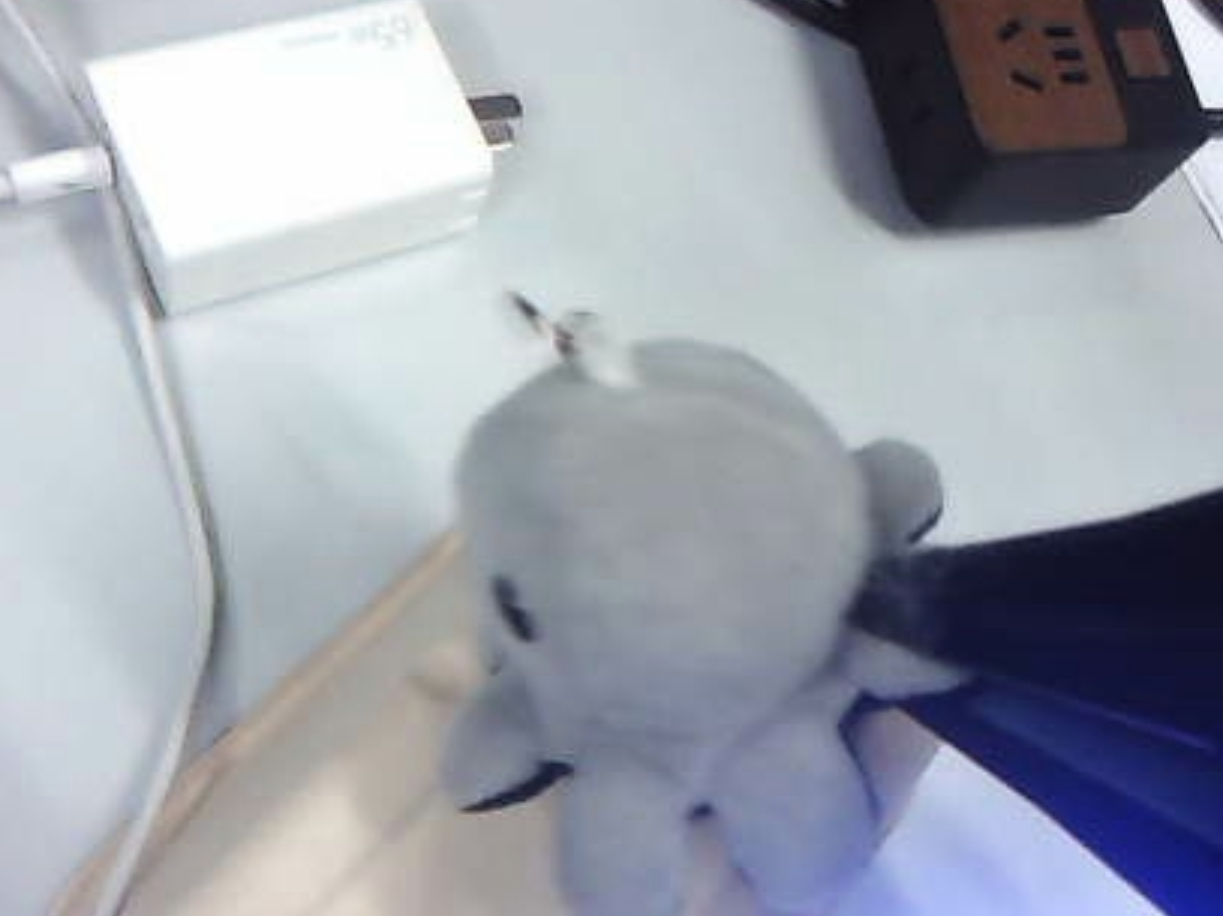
If only the left half of the picture were kept, would the power strip be cropped out? yes
Reading this photo left to right like a line of text, which comes first, the white charger or the octopus? the white charger
After exchanging the positions of the power strip and the octopus, would the camera see the octopus as the nearer of the two? no
Quick one: tapping the power strip to move it farther from the octopus. left or right side, as seen in the image? left
Would the camera flash's light be weaker by the time it reached the white charger than at the octopus? yes
Reading the image from its top edge downward, does the white charger come after the octopus? no
